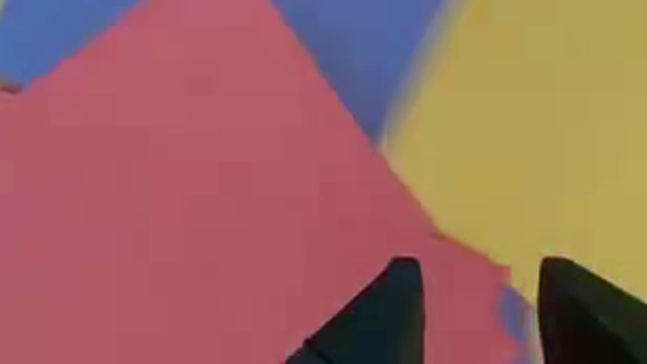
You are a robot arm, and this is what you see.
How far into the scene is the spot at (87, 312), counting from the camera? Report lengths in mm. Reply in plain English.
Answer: Roughly 322 millimetres from the viewpoint.
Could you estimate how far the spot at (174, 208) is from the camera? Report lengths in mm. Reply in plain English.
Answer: The spot at (174, 208) sits about 329 millimetres away.
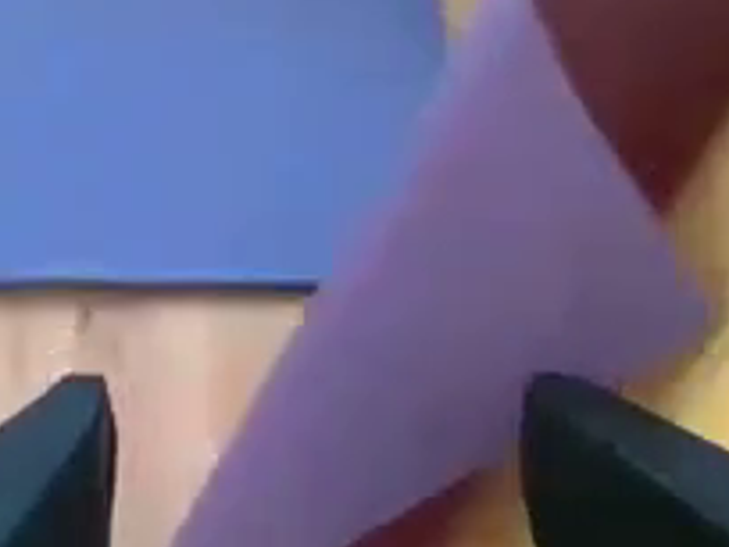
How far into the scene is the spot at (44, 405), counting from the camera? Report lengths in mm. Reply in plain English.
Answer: Roughly 95 millimetres from the viewpoint.
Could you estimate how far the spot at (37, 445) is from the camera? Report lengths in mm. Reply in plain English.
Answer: The spot at (37, 445) sits about 85 millimetres away.
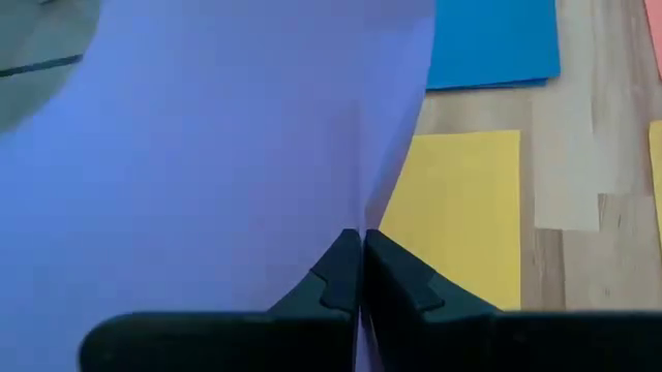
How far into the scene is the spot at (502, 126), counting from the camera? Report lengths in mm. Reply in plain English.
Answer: Roughly 308 millimetres from the viewpoint.
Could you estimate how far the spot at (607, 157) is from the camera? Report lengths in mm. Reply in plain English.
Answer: The spot at (607, 157) sits about 266 millimetres away.
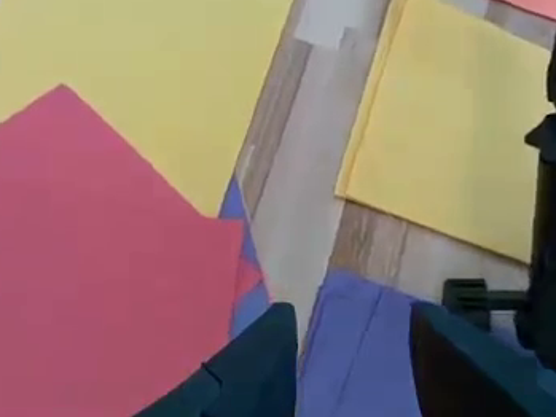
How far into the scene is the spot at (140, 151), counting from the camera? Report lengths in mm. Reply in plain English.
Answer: Roughly 432 millimetres from the viewpoint.
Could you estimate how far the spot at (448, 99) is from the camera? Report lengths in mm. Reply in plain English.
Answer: The spot at (448, 99) sits about 489 millimetres away.
